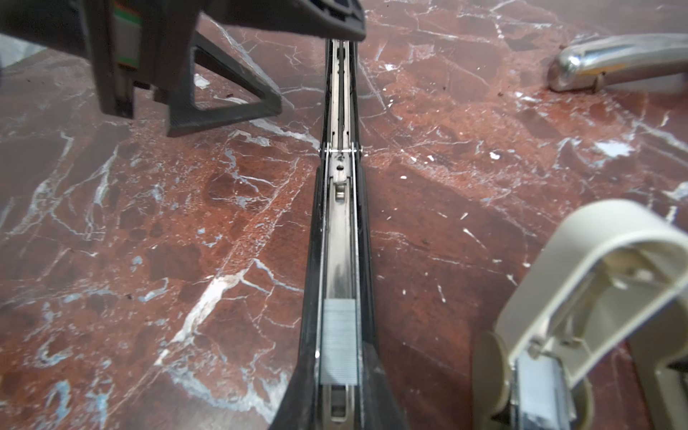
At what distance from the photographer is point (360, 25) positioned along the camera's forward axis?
11.8 cm

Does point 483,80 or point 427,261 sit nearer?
point 427,261

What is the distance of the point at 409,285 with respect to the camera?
12.5 centimetres

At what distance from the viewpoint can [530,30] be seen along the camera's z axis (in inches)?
9.56

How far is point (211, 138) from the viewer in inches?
7.52

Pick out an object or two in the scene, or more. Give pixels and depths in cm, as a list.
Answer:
- small beige stapler (580,298): 7.6 cm

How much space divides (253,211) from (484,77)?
218mm

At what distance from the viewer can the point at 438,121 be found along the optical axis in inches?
7.28

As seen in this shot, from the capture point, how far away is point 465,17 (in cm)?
26.5

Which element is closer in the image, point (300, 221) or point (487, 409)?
point (487, 409)

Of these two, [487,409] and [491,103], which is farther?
[491,103]

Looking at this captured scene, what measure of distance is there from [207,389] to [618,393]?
0.173 m

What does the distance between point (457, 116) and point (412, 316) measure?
14.8 cm

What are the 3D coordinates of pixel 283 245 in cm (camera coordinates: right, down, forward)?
(-3.0, 1.6, 14.1)

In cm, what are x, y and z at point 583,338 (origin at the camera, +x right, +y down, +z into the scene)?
(8.1, 3.7, 7.9)

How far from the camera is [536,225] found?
0.452 ft

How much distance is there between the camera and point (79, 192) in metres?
0.171
